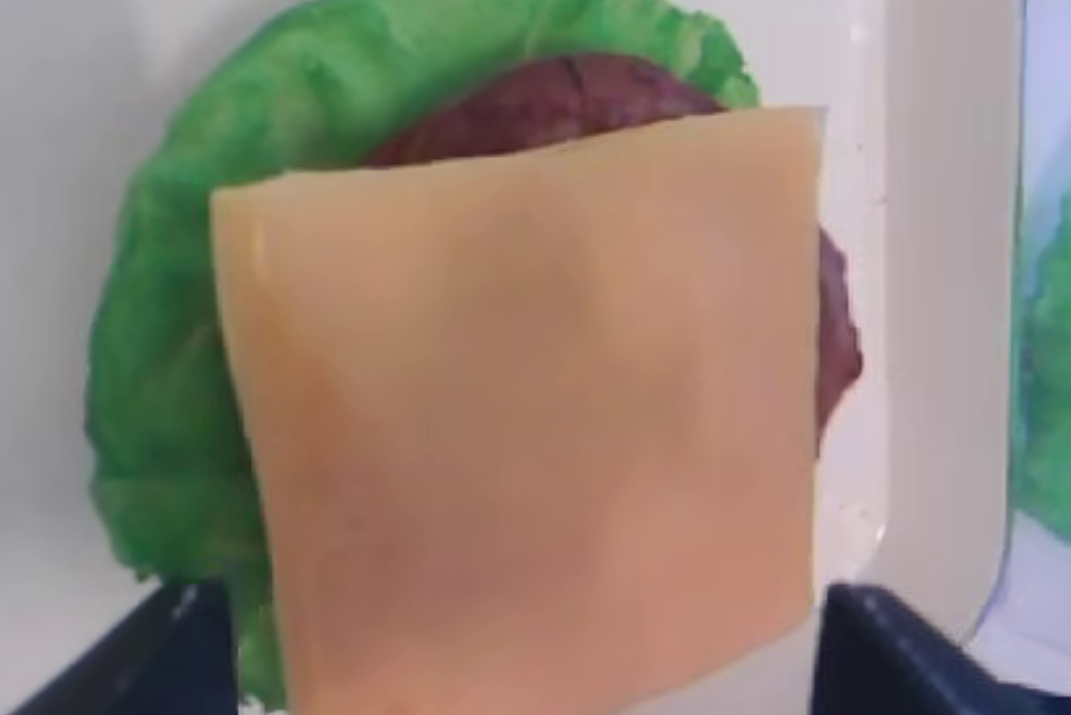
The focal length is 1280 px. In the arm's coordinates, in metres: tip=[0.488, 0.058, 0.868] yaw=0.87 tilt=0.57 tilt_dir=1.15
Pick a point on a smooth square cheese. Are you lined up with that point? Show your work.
Smooth square cheese: pixel (532, 449)
Spot straight below the gripper: (369, 522)
Offset right in the picture ≈ 0.022 m
Offset up in the picture ≈ 0.006 m
Picture right, in the arm's axes = (cos(yaw), sin(yaw)) = (cos(0.87), sin(0.87)) = (0.645, 0.764)
Picture up, in the arm's axes = (-sin(yaw), cos(yaw)) = (-0.764, 0.645)
Move = offset right × picture right + offset up × picture up = 0.022 × (0.645, 0.764) + 0.006 × (-0.764, 0.645) = (0.010, 0.021) m
New position = tip + move = (0.488, 0.058) + (0.010, 0.021) = (0.498, 0.079) m
Length of the move = √(0.010² + 0.021²) = 0.023 m
Lined up (within 0.02 m)? 0.023 ≥ 0.02, so no
